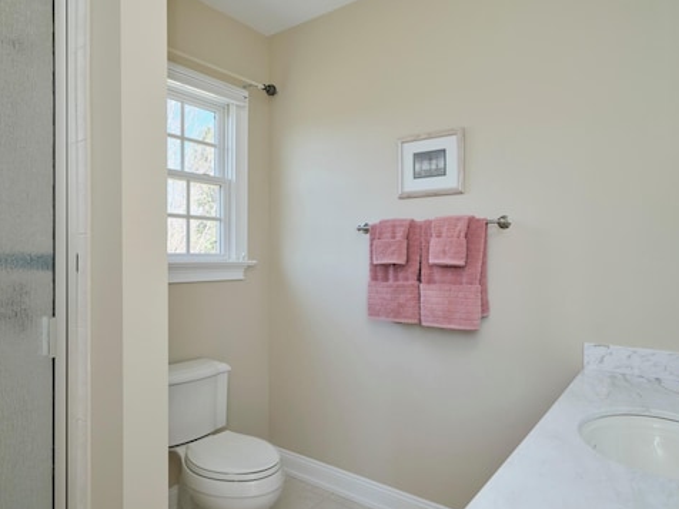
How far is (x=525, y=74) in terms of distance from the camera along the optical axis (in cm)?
182

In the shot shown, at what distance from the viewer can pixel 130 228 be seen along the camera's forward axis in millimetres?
1302

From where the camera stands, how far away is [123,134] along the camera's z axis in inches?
50.7

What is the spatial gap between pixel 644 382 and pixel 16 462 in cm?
204

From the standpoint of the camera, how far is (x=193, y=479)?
1782 mm

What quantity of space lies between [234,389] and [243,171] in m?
1.29

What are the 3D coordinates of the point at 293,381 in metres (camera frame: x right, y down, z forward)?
(-0.28, 0.78, 2.63)

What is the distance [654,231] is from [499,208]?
574 mm

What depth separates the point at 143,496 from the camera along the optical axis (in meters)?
1.33

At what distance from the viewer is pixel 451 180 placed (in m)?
2.01

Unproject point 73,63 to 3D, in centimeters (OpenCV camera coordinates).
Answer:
(-86, -62, 144)

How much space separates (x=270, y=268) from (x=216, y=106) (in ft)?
3.36

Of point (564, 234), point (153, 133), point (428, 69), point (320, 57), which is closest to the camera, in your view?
point (153, 133)

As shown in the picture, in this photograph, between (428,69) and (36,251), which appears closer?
(36,251)

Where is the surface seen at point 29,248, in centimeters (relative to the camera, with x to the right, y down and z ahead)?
(-95, -2, 137)

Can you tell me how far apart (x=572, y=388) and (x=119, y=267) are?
58.0 inches

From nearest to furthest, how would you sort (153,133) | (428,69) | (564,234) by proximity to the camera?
(153,133) → (564,234) → (428,69)

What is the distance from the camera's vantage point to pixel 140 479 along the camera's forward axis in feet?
4.33

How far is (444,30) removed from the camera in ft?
6.74

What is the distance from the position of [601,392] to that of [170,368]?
6.05ft

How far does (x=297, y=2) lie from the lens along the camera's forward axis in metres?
2.40

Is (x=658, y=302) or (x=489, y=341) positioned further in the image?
(x=489, y=341)

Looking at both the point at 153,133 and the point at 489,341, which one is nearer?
the point at 153,133
